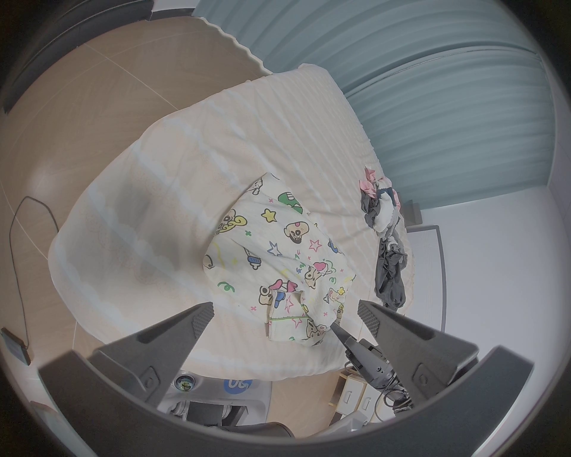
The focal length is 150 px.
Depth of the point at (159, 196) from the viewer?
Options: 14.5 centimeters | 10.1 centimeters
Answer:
14.5 centimeters
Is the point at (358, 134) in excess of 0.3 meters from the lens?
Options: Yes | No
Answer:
Yes
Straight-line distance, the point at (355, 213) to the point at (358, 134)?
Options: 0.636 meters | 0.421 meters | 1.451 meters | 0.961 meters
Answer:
0.636 meters
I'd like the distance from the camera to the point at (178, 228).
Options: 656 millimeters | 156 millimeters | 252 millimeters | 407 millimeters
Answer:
156 millimeters
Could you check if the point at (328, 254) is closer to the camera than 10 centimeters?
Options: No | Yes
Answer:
No
